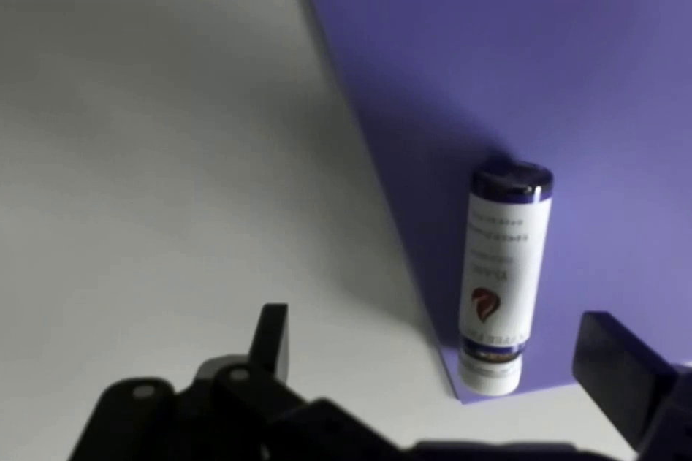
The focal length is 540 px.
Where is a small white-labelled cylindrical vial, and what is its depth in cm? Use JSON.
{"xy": [503, 271], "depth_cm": 16.4}
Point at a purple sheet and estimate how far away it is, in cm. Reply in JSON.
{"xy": [631, 147], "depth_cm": 16.4}
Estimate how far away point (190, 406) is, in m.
0.112
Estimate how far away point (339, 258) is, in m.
0.198
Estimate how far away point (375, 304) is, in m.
0.205
